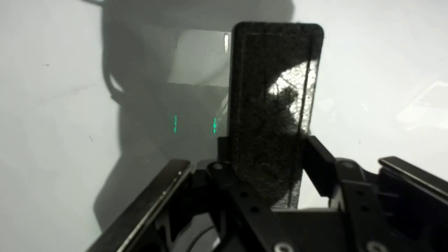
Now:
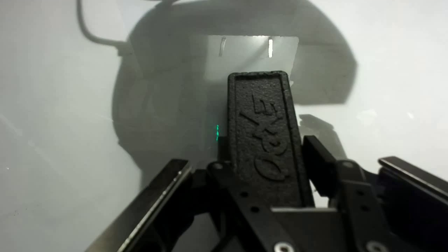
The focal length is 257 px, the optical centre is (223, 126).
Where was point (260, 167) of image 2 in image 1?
moved
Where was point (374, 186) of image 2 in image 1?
on the gripper
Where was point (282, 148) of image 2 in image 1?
moved
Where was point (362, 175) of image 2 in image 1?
on the gripper
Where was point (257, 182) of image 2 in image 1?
moved
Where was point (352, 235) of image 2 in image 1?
on the gripper
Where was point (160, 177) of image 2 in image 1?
on the gripper
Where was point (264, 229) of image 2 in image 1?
on the gripper
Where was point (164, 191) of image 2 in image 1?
on the gripper
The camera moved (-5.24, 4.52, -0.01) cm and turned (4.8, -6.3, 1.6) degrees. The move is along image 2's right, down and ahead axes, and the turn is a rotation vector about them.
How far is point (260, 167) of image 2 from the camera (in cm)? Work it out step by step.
Match in image 1: it moved, so can't triangulate
Estimated depth ≈ 15.6 cm
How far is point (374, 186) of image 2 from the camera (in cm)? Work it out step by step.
Match in image 1: it moves with the camera, so can't triangulate
Estimated depth ≈ 11.9 cm
